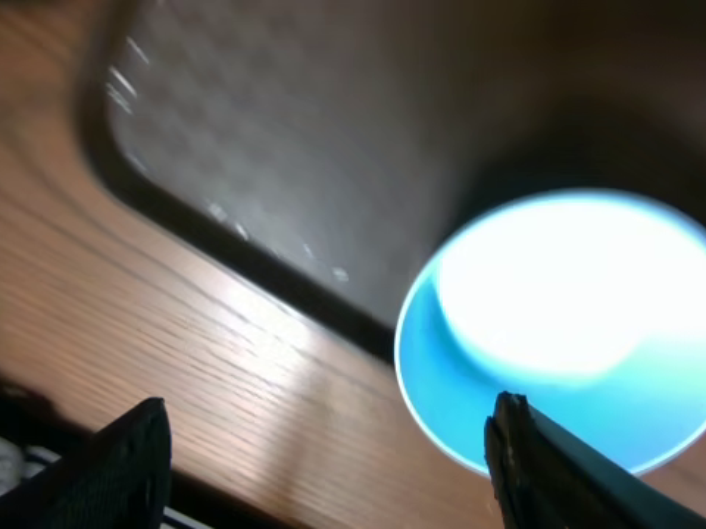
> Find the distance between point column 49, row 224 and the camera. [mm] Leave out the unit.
239
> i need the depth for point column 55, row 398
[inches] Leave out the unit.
10.8
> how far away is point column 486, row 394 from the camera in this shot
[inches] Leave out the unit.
9.2
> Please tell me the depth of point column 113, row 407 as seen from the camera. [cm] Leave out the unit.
27.0
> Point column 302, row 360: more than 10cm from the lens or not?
Yes
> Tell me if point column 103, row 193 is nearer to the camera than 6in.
No
